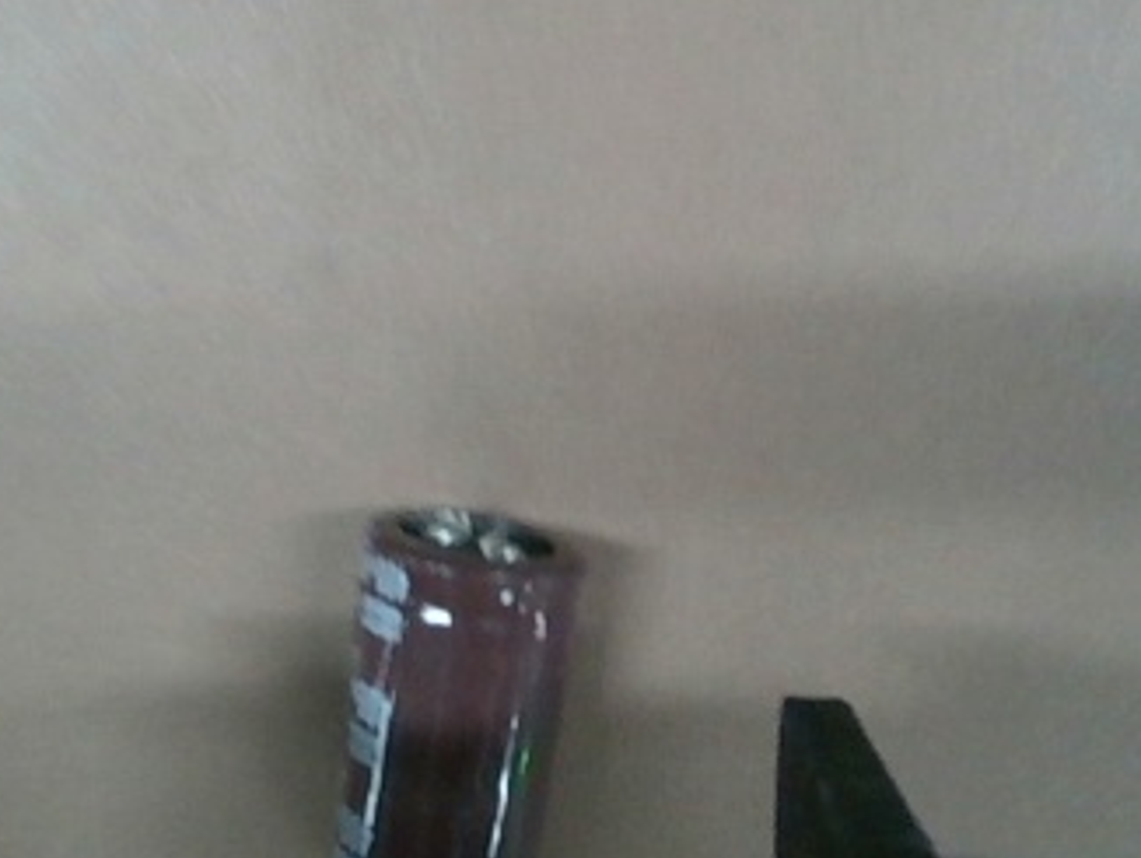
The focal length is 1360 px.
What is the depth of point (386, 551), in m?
0.18
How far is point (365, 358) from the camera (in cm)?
19.8
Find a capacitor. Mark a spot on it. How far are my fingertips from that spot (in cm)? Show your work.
Where the fingertips would meet: pixel (377, 769), depth ≈ 16.4 cm
Capacitor: pixel (453, 779), depth ≈ 17.1 cm
Ahead = object depth − fingertip depth = 17.1 − 16.4 = 0.7 cm
Right of the fingertips ≈ 0.9 cm
Down from the fingertips ≈ 0.4 cm
Total distance = √(ahead² + right² + down²) = √(0.7² + 0.9² + 0.4²) = 1.2 cm
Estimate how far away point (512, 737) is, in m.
0.17
